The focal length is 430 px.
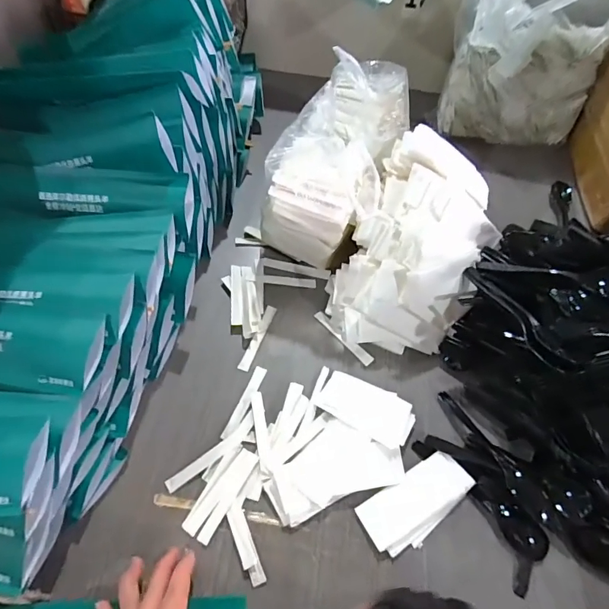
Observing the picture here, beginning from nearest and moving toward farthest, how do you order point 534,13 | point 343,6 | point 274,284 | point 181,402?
1. point 181,402
2. point 274,284
3. point 534,13
4. point 343,6

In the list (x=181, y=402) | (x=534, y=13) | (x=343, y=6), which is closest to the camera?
(x=181, y=402)

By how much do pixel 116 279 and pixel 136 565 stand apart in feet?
0.858

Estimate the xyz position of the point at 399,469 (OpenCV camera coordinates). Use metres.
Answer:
(0.099, 0.171, 0.443)

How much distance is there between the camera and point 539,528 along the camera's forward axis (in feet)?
1.411

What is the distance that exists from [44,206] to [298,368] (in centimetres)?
35.2

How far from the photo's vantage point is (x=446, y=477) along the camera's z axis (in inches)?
19.50

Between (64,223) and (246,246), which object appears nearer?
(64,223)

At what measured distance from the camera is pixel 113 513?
41.9 cm

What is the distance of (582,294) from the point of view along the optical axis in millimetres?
456

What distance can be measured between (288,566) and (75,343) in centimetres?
28.5

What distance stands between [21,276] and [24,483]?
8.87 inches

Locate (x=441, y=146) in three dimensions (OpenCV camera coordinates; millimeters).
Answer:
(170, -195, 531)

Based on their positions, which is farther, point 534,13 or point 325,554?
point 534,13

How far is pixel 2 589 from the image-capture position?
33.3cm

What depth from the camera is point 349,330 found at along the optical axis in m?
0.519

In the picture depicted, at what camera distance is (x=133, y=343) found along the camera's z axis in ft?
1.364

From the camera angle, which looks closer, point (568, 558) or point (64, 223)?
point (568, 558)

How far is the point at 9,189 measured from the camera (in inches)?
20.29

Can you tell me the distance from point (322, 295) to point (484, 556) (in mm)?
331

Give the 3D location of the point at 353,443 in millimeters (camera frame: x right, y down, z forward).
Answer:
(52, 148, 455)

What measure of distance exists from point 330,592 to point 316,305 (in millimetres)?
306

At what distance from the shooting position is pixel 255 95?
2.218 feet
